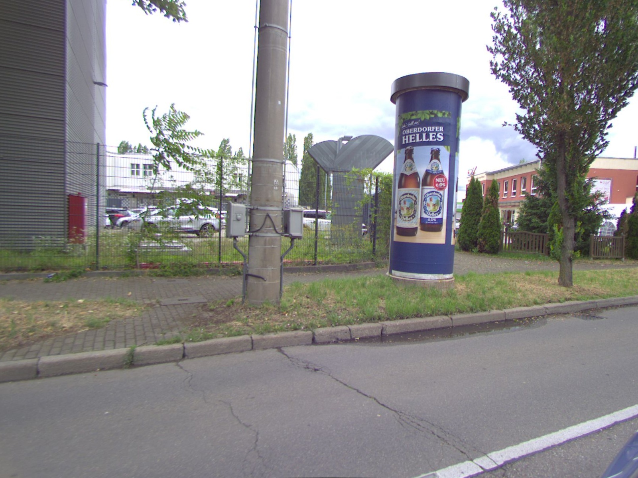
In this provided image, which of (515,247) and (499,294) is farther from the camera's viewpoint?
(515,247)

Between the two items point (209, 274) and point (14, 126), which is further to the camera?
point (14, 126)

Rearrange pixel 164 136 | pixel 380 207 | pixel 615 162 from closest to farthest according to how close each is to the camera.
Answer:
pixel 164 136
pixel 380 207
pixel 615 162

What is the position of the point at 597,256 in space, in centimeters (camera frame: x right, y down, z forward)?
(1207, 75, 1678)

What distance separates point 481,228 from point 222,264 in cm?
1282

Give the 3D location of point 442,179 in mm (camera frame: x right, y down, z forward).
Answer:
(2443, -1129, 7710)

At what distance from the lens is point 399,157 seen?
8.06 meters

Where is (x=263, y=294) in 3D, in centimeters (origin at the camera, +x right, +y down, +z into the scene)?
(-87, 83, 623)

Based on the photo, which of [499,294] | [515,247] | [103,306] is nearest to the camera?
[103,306]

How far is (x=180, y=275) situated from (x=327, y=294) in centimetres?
375

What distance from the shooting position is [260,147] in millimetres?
6155

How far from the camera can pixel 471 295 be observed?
7246mm

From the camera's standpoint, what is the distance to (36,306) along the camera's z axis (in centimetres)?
573

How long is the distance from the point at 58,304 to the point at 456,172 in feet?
23.6

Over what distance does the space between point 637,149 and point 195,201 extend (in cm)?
4287

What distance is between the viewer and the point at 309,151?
1546 centimetres

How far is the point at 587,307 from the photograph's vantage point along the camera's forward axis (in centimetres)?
793

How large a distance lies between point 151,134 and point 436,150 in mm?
6272

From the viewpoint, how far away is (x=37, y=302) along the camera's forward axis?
5950 mm

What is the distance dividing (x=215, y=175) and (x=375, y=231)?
5063mm

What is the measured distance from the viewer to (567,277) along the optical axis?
405 inches

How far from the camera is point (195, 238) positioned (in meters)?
9.69
